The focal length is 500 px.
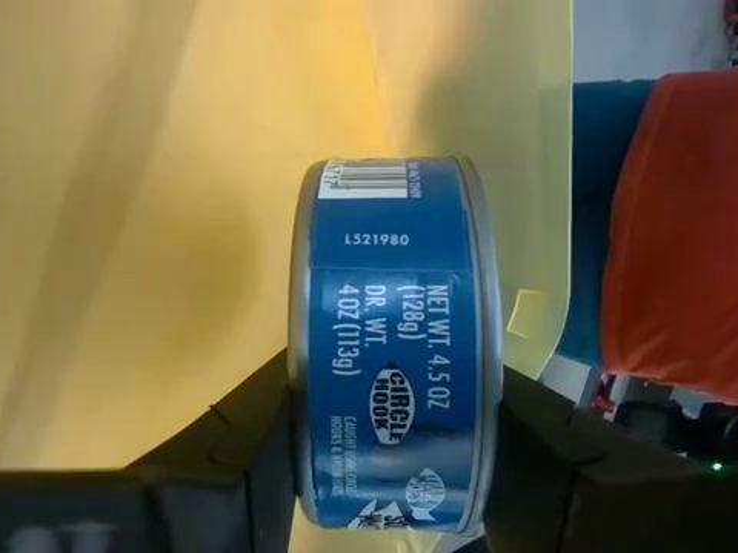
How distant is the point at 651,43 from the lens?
3.460 m

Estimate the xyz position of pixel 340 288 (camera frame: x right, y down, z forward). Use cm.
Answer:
(-0.5, 0.2, 8.0)

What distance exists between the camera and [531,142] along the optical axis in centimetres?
17.0

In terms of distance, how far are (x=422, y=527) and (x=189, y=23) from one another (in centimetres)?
12.9

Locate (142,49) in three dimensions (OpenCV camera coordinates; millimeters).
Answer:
(-55, -55, 118)

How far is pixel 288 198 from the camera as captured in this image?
167 millimetres

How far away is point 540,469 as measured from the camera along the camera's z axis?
2.67 inches

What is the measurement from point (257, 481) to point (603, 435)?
0.150 feet

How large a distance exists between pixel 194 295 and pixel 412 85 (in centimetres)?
12.5

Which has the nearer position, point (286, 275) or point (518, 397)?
point (518, 397)

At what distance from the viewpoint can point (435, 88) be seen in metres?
0.209

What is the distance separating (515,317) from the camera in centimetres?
19.4

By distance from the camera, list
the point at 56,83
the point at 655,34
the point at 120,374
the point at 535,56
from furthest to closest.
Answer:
the point at 655,34
the point at 535,56
the point at 120,374
the point at 56,83

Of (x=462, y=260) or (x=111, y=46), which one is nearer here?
(x=462, y=260)

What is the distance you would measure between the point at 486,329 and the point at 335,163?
4.5 cm

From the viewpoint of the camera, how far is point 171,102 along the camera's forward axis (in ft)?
0.415

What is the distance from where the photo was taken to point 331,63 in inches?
6.60

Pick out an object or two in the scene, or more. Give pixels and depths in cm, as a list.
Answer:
- blue-labelled can (397, 332): 7.8 cm
